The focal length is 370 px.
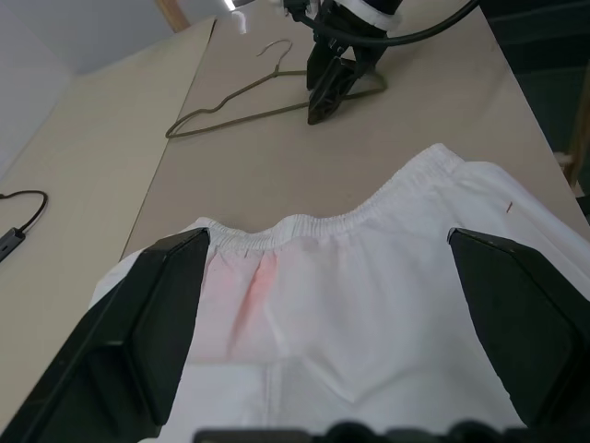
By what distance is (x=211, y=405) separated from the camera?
212mm

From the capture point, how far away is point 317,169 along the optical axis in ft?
1.060

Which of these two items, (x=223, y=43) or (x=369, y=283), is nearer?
(x=369, y=283)

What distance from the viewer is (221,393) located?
0.214 m

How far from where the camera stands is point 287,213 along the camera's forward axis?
0.308 m

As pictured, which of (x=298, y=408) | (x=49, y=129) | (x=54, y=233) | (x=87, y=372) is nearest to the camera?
(x=87, y=372)

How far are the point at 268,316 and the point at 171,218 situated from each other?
0.621 feet

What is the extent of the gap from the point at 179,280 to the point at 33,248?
19.54 inches

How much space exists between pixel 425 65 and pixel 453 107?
72 millimetres

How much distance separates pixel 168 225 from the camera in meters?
0.369

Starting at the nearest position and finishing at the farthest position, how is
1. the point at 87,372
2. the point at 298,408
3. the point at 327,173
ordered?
the point at 87,372, the point at 298,408, the point at 327,173

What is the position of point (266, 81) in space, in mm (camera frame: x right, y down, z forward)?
(-34, -179, 459)

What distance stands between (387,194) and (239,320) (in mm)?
136

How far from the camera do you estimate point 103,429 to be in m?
0.060

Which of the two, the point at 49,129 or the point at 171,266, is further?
the point at 49,129

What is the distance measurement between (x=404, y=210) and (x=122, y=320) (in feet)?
0.688

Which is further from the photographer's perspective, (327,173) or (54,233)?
(54,233)

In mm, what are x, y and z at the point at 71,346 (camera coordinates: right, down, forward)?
(-37, 21, 60)

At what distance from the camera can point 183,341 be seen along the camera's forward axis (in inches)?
3.23

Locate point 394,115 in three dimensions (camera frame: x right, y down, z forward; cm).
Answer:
(9.0, -9.5, 32.2)

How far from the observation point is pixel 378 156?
302mm

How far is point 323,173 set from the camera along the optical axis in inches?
12.52
